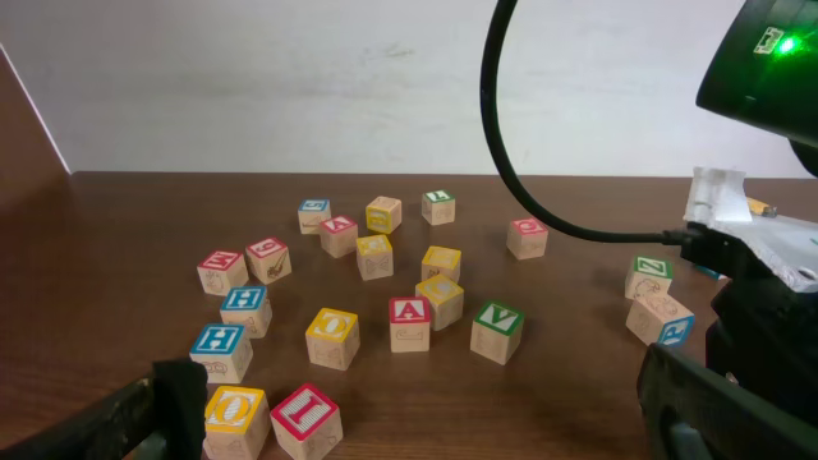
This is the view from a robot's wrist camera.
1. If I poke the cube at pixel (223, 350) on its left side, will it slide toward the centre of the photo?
yes
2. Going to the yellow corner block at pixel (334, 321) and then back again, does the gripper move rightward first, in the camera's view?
no
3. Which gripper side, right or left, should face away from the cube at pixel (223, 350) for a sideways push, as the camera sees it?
right
